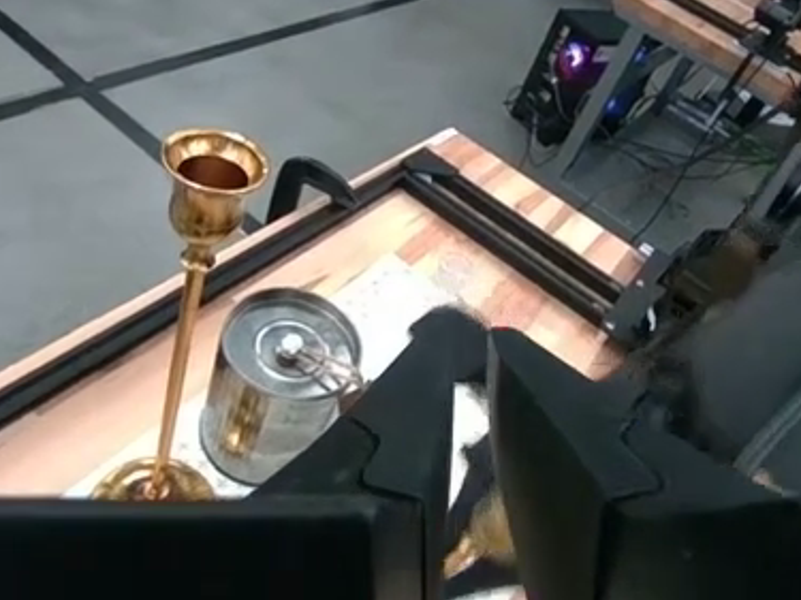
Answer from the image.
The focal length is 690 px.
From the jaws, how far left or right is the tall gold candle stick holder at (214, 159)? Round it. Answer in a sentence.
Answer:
My estimate is 7 cm left.
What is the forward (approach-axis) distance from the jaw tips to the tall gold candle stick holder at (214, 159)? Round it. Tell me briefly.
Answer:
12 cm or so.
